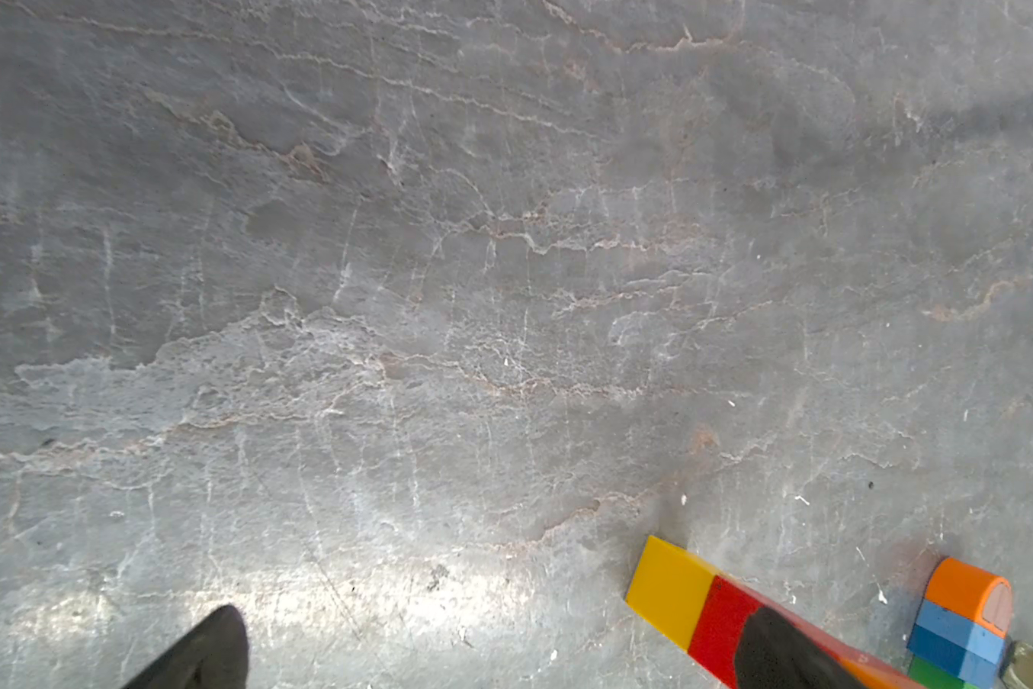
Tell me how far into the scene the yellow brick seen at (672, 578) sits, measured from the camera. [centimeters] 22.6
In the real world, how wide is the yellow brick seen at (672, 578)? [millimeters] 33
